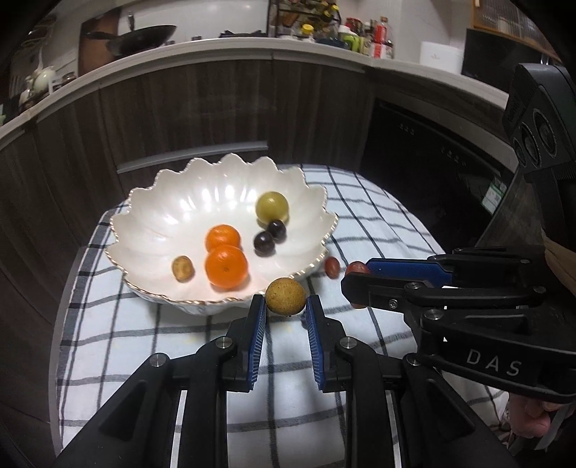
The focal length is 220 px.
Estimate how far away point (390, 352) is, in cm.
19.5
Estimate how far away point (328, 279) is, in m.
0.265
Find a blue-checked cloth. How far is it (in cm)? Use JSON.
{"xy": [287, 424], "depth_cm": 14.4}
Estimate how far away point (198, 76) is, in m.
0.496
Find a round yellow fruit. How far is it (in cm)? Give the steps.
Location: (284, 296)
Endpoints: (265, 296), (305, 296)
Span in pixels = 305 − 265 = 40 px
Physical span ≈ 2.3 cm
Distance from the camera = focal length × physical span / span in pixels = 220 × 2.3 / 40 = 12.6 cm
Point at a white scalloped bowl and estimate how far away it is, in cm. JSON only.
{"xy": [166, 221], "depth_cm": 29.8}
